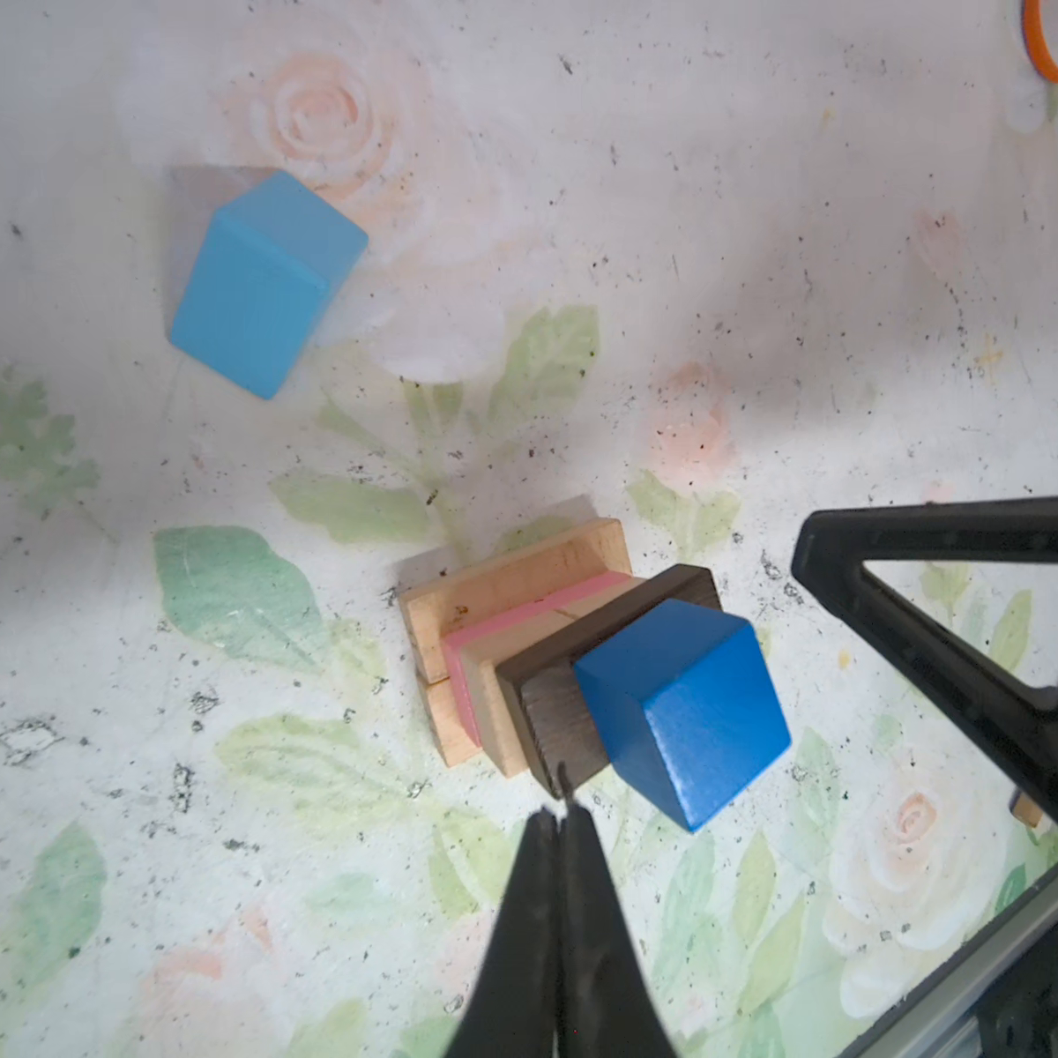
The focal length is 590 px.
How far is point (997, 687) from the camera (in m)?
0.13
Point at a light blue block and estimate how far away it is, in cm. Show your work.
Location: (279, 251)
Edges: (207, 365), (312, 193)
Size in the image = sqrt((312 - 207)^2 + (365 - 193)^2) = 202 px
Actual size: about 5.3 cm
Distance = focal length * actual size / size in the image = 590 * 5.3 / 202 = 15.5 cm
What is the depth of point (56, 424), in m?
0.15
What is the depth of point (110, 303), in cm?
15.1
